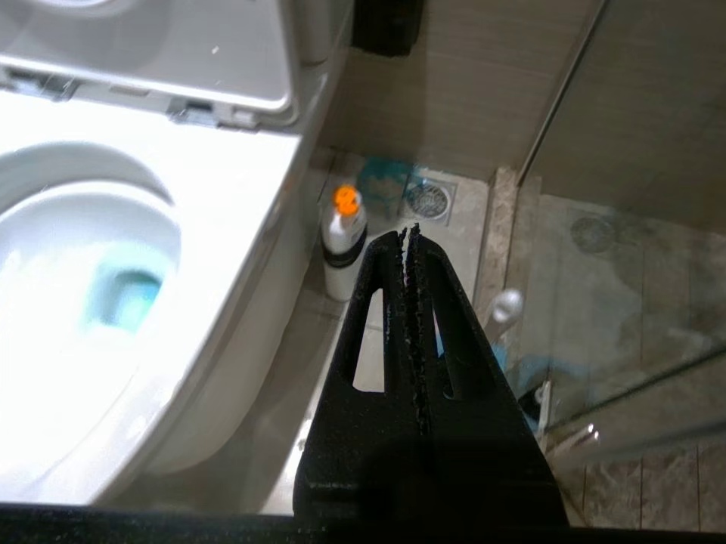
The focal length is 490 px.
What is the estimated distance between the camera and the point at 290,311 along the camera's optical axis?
84.4 centimetres

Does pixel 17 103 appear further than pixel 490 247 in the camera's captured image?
No

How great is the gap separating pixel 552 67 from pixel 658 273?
0.436 metres

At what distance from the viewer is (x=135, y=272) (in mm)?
630

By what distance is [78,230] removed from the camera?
0.581 m

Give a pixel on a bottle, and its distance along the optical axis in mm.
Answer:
[343,242], 691 mm

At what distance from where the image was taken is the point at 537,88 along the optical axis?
758 mm

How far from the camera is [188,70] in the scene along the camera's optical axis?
453mm

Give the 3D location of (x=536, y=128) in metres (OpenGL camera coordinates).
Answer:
(0.291, 0.241, -0.816)

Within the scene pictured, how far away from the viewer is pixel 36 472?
45.8 centimetres

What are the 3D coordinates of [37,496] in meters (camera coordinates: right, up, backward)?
(-0.243, -0.167, -0.355)

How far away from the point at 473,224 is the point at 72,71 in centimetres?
70.3

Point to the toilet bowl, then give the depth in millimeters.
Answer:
(42, 317), 570 millimeters

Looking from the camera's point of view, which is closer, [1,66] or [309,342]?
[1,66]

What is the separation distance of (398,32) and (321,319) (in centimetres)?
47.0

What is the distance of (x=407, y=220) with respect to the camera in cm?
94.8

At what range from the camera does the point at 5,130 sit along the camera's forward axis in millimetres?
501

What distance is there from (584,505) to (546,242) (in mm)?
438

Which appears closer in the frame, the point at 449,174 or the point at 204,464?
the point at 204,464
